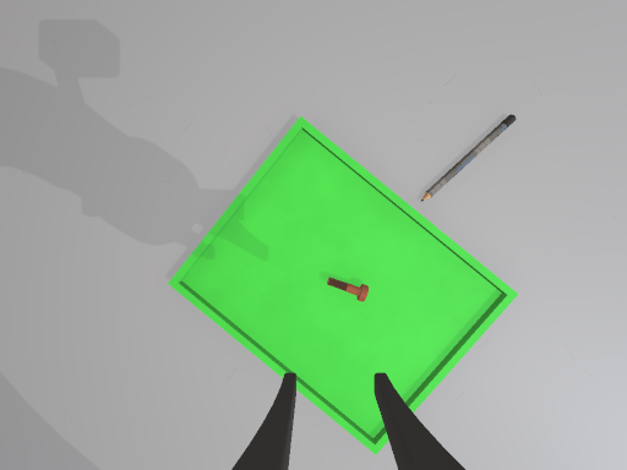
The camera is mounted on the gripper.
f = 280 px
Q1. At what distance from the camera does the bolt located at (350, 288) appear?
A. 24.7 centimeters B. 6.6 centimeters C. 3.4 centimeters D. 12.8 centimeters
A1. A

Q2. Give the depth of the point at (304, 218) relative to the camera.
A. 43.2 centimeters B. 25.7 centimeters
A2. B

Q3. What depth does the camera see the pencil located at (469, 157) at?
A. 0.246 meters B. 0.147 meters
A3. A

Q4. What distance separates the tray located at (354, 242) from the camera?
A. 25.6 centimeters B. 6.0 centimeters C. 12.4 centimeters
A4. A

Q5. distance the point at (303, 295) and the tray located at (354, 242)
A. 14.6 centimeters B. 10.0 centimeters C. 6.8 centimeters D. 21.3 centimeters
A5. C

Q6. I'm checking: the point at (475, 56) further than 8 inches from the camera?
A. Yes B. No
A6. A

